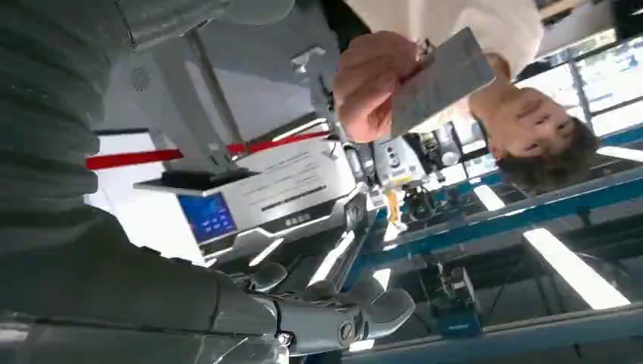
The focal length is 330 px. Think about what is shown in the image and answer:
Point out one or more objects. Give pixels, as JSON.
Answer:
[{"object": "card", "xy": [439, 76]}]

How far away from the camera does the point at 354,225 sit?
12.178ft

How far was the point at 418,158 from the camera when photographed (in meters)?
1.667

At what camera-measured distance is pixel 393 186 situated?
174.0 centimetres
